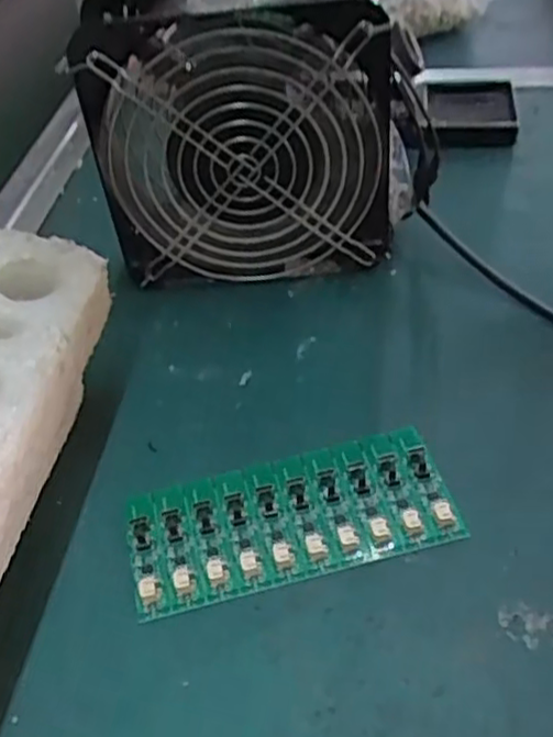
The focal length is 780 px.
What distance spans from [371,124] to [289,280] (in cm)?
10.2

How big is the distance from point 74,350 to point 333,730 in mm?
176

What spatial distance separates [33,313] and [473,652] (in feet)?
0.713

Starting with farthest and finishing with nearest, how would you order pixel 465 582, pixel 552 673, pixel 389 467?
1. pixel 389 467
2. pixel 465 582
3. pixel 552 673

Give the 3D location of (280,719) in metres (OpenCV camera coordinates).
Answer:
(0.002, 0.125, 0.272)

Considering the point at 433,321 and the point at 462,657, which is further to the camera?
the point at 433,321

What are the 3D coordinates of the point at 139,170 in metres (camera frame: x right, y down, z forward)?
(-0.071, -0.102, 0.404)

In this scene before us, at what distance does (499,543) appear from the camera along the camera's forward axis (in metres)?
0.318

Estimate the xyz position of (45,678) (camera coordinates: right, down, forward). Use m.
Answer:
(-0.088, 0.118, 0.291)

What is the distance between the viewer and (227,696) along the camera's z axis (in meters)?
0.279

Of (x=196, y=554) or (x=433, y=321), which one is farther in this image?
(x=433, y=321)

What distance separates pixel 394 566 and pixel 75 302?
6.73 inches

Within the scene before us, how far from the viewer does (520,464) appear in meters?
0.350

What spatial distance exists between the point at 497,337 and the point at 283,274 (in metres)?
0.126

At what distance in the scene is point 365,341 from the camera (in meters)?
0.422

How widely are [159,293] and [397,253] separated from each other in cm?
14.0

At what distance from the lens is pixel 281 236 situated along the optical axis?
17.13 inches

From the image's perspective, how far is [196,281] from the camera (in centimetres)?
45.8

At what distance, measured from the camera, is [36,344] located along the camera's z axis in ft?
0.996

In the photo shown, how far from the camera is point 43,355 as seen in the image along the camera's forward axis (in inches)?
11.78

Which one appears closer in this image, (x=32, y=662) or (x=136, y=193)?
(x=32, y=662)

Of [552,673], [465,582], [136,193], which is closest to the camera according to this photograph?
[552,673]

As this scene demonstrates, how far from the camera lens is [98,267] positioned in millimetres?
349
